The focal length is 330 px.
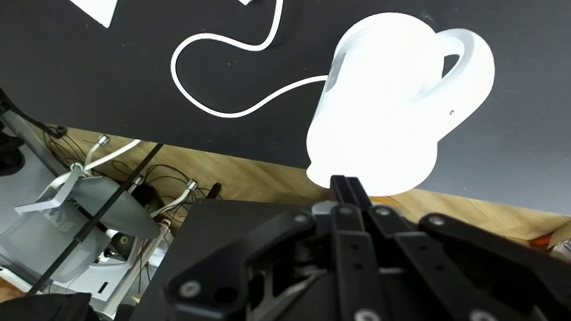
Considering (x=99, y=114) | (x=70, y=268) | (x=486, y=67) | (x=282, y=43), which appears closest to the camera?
(x=486, y=67)

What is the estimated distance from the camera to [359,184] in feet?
0.52

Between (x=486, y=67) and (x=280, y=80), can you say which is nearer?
(x=486, y=67)

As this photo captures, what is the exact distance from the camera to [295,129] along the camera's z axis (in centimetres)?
56.5

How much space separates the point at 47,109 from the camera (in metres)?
0.75

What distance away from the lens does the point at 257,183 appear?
2.02 meters

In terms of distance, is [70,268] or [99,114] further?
[70,268]

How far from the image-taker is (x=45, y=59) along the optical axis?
62.7 centimetres

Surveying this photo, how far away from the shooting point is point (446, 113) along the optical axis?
259mm

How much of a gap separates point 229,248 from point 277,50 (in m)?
0.41

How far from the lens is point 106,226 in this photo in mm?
2053

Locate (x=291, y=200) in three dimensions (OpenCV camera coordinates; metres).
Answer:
(0.030, 0.238, 2.035)

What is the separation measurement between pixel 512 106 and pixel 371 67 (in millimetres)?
242

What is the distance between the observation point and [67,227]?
1.94m

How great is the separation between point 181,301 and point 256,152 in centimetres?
55.9

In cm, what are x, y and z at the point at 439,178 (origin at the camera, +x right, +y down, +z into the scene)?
(25.3, 2.7, 54.4)

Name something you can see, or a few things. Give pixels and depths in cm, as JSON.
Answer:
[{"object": "kettle", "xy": [378, 107], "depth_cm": 27.6}]

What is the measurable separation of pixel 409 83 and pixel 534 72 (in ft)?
0.69
